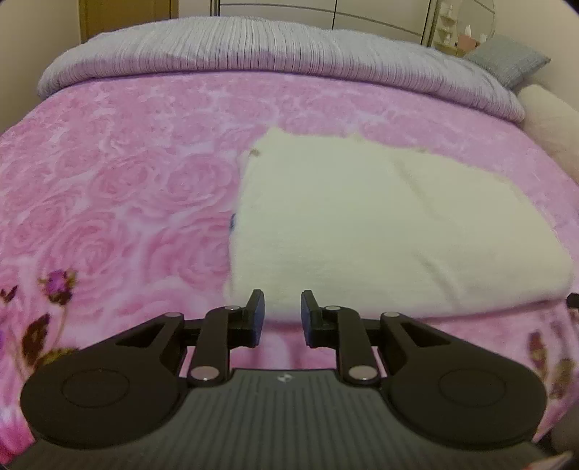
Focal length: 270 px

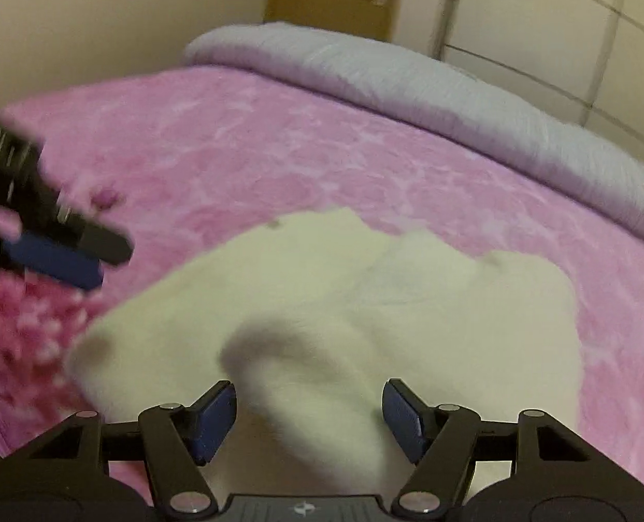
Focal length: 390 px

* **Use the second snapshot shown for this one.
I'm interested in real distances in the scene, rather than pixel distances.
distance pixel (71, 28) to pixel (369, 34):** 1622 millimetres
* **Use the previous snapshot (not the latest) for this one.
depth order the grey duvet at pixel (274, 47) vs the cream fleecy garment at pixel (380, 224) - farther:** the grey duvet
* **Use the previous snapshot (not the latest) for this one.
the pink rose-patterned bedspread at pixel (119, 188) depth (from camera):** 288 millimetres
